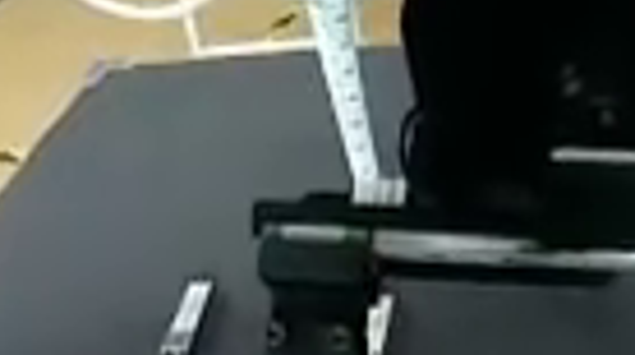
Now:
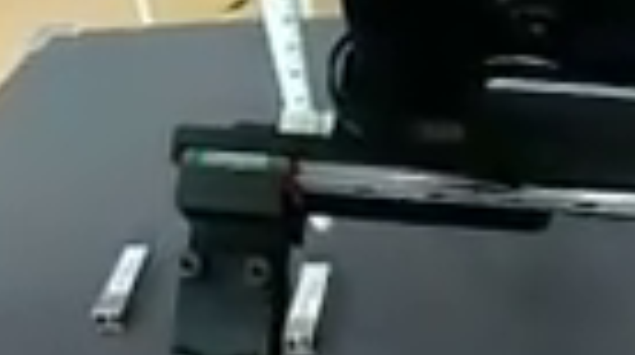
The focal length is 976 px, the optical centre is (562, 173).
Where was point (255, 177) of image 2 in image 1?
[334, 249]
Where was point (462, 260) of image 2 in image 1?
[522, 291]
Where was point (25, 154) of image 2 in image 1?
[86, 192]
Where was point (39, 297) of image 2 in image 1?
[106, 337]
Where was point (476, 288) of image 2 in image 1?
[536, 318]
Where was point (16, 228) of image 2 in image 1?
[81, 267]
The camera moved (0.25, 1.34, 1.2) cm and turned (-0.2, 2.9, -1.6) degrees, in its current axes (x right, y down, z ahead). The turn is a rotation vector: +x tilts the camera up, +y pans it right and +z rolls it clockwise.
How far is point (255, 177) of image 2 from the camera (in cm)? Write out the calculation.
Match in image 1: (334, 249)
Lens distortion: too large to triangulate
Estimated depth ≈ 18.4 cm
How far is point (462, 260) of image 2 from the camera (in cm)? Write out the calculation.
Match in image 1: (522, 291)
Lens distortion: small
Corrected for the turn = (522, 291) rotated by (0.2, -2.9, 1.6) degrees = (469, 286)
Disparity in y = 286 - 260 = 26 px
Pixels from centre = 286 - 173 = 113 px
Depth = (focal length × move down - pixels from centre × move ahead) / disparity = (976 × 1.34 - 113 × 1.2) / 26 = (1307.84 - 135.6) / 26 = 1172.24 / 26 = 45.1 cm
